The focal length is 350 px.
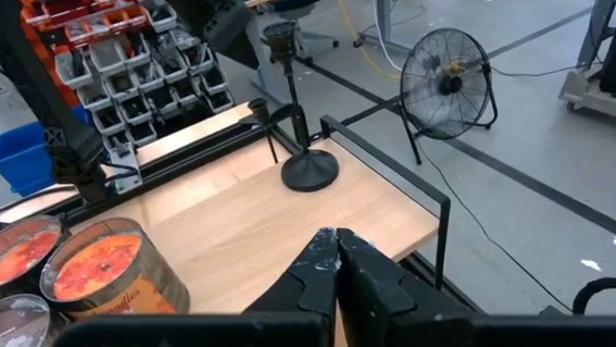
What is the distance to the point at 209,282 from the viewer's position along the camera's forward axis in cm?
32.2

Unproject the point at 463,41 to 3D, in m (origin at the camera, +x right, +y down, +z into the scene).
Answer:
(0.780, -0.661, 1.802)

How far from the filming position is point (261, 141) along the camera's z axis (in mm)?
758

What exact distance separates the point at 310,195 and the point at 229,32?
196 mm

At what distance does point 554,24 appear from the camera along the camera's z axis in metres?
2.955

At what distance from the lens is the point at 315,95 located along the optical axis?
2661 mm

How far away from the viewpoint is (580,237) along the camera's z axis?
141.1cm

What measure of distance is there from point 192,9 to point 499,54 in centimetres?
287.9

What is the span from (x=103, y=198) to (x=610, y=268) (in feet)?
5.399

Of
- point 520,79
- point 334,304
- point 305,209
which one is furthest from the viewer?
point 520,79

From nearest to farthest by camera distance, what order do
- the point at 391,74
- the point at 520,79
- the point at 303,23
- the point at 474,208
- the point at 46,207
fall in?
the point at 46,207 < the point at 474,208 < the point at 520,79 < the point at 391,74 < the point at 303,23

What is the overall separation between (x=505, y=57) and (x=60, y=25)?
2.917 m

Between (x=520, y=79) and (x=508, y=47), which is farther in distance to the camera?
(x=508, y=47)

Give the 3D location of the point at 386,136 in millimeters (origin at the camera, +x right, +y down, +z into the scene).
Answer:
(466, -220, 2132)

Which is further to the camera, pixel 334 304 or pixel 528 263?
pixel 528 263

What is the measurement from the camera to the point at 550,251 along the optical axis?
1.382 metres

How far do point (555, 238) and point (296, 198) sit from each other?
1463mm

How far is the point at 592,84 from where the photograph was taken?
1.965m

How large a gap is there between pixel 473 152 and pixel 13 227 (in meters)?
1.977

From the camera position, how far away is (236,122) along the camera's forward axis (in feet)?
2.745

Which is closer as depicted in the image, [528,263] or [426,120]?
[528,263]

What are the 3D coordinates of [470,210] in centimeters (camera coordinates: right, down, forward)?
(73.6, 16.8, 160.8)

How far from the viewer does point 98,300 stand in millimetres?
229
